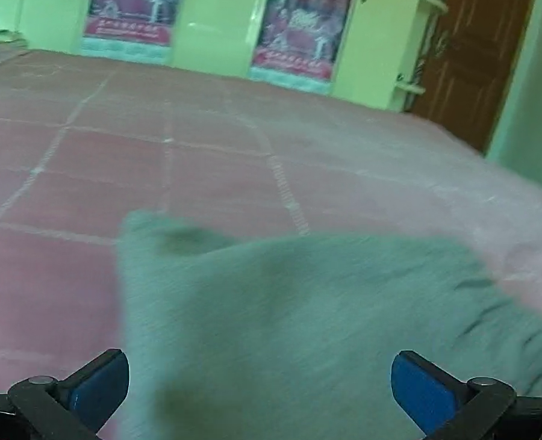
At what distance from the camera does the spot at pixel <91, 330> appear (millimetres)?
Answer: 236
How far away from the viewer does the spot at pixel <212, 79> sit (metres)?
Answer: 1.184
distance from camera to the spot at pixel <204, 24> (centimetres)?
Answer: 177.1
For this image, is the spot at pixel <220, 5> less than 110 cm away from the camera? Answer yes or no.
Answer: No
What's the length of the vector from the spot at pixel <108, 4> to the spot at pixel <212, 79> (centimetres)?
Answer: 83.3
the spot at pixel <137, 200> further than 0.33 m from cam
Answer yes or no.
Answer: Yes
